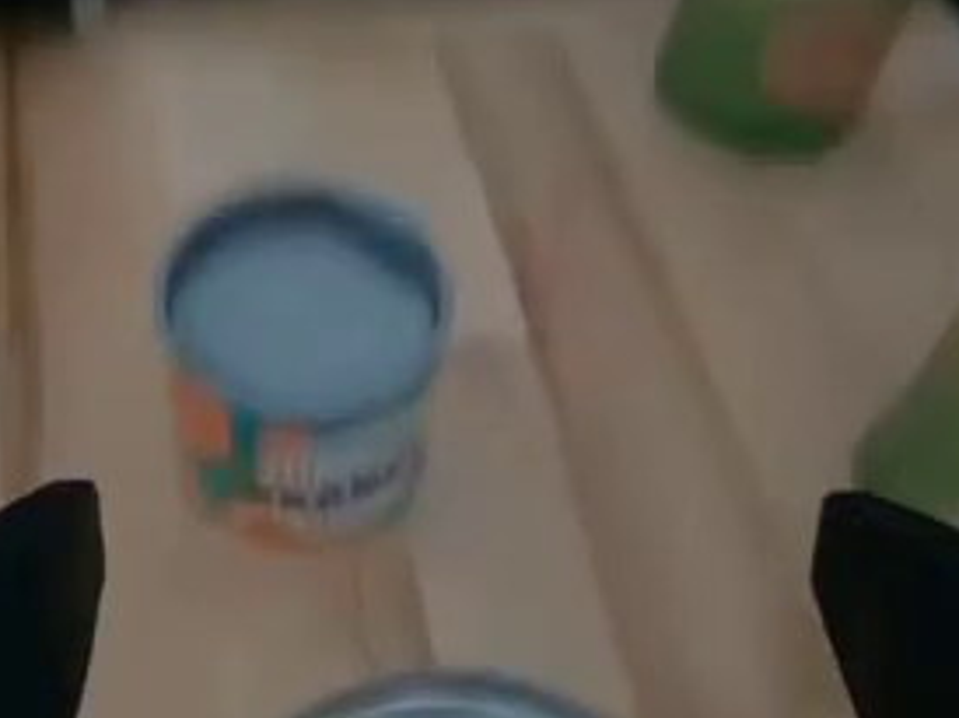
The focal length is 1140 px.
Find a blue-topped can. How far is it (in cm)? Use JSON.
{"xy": [309, 288], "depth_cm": 24.6}
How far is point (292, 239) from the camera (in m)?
0.253
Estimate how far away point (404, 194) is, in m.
0.340
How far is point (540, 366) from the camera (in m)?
0.306
